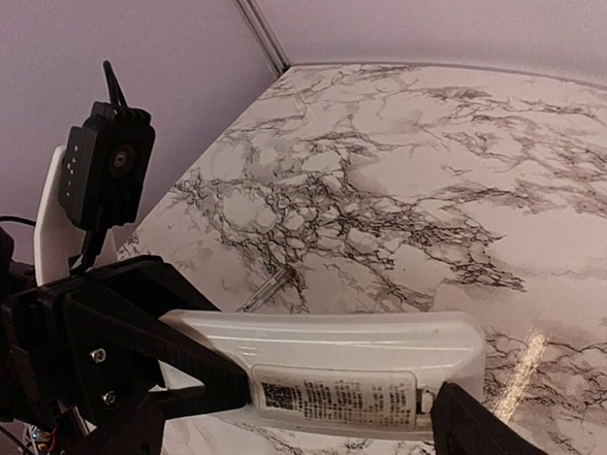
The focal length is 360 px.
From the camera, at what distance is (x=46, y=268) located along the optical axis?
0.134 meters

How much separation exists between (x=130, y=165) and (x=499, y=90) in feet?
1.493

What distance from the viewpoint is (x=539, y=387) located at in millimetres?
201

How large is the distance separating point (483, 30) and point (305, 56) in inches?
15.55

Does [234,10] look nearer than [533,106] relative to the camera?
No

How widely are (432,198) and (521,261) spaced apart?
0.378 feet

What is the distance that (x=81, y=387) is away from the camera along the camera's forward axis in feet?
0.399

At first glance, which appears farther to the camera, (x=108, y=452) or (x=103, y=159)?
(x=103, y=159)

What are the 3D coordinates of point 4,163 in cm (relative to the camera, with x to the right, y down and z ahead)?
(-47.6, -10.5, 42.2)

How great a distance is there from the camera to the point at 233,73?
27.59 inches

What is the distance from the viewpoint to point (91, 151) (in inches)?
4.78

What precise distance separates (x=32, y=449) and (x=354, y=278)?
52.5cm

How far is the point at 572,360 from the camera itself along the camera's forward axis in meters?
0.200

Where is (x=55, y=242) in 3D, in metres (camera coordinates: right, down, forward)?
(-0.114, 0.007, 0.136)

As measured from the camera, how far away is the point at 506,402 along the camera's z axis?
0.207 meters

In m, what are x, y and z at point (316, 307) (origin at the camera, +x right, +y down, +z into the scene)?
(0.012, 0.075, 0.327)

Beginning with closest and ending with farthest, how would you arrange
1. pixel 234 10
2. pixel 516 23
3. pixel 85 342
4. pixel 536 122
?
pixel 85 342
pixel 536 122
pixel 516 23
pixel 234 10

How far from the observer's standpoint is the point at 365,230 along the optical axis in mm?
360

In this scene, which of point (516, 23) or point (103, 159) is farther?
point (516, 23)

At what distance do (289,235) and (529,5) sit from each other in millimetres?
446

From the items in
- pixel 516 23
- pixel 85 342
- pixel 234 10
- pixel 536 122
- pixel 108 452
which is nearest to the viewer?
pixel 108 452

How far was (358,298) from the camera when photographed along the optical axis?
1.034 ft

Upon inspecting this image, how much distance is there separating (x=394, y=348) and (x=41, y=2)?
66.5 centimetres
